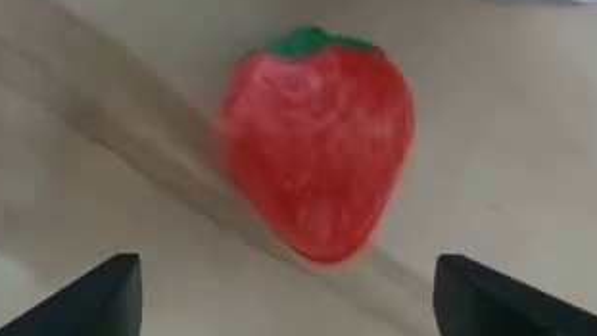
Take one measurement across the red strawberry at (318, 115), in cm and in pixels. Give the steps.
True size ≈ 4.5 cm
Edges: (272, 228), (350, 38)
Size in the image = √((350 - 272)² + (228 - 38)²) = 205 px
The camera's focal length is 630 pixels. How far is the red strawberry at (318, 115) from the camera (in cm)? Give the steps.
Distance from the camera = focal length × true size / size in the image = 630 × 4.5 / 205 = 13.8 cm
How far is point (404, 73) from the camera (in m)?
0.166
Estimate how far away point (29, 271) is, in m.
0.156
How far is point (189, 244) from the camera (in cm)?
16.2
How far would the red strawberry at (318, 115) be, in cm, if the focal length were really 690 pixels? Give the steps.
Distance from the camera = focal length × true size / size in the image = 690 × 4.5 / 205 = 15.1 cm
